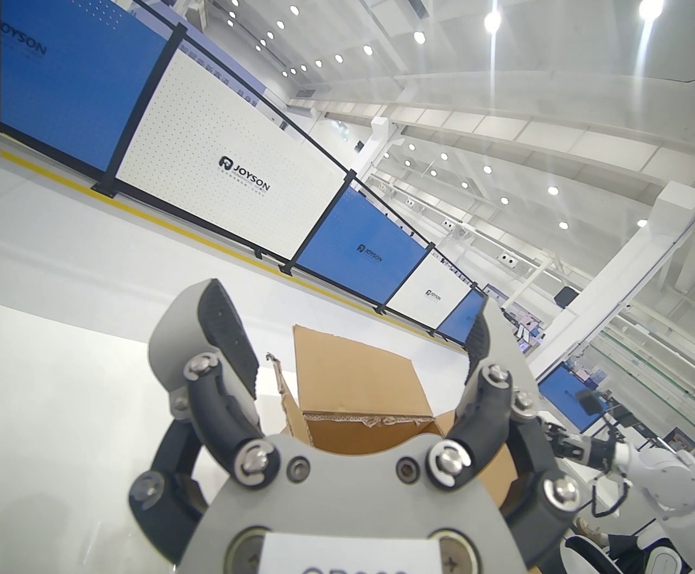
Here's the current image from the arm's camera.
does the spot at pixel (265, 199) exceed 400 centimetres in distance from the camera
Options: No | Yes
No
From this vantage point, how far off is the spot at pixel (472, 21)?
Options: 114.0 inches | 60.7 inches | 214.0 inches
214.0 inches
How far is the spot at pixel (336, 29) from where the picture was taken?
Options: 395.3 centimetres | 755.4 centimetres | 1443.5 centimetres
755.4 centimetres
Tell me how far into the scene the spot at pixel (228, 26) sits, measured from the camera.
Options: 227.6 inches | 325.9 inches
325.9 inches
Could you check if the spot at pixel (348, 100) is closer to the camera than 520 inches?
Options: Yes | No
Yes
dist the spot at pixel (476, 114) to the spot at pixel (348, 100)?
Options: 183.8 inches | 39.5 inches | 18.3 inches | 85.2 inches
183.8 inches
